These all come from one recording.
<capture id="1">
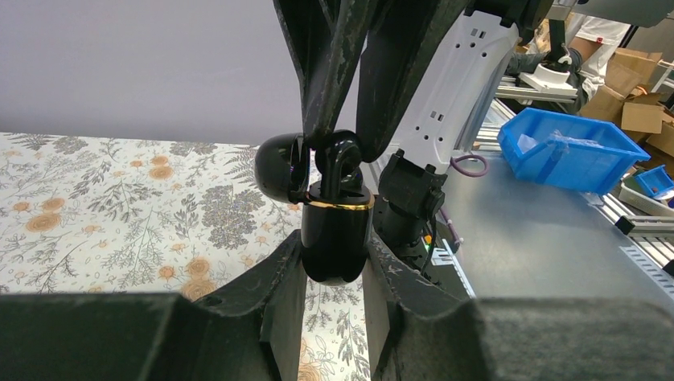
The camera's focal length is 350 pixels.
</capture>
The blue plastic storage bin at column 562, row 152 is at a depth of 69.0 centimetres.
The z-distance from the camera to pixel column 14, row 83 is 63.3 centimetres.
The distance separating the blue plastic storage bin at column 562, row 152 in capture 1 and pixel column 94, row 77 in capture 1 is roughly 91.9 centimetres.
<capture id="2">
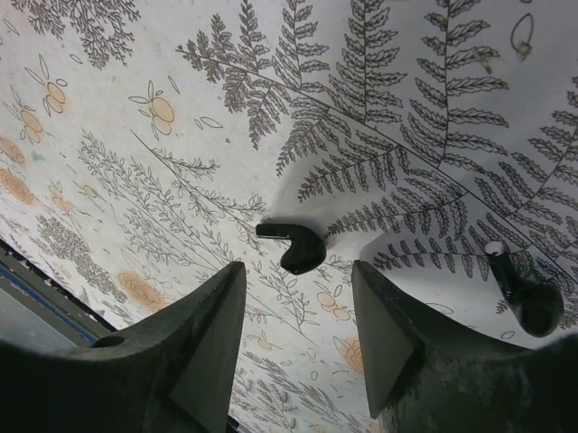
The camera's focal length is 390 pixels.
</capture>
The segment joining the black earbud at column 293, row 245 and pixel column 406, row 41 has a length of 8.3 centimetres.
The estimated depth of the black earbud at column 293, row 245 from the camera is 15.2 centimetres.
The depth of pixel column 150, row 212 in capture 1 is 53.7 centimetres.
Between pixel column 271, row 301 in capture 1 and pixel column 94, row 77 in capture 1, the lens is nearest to pixel column 271, row 301 in capture 1.
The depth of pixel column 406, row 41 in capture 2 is 9.5 centimetres.
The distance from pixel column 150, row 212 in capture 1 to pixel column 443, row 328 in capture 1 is 58.1 centimetres.
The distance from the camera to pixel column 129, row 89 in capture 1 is 66.7 centimetres.
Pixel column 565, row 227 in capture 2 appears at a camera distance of 10.5 centimetres.
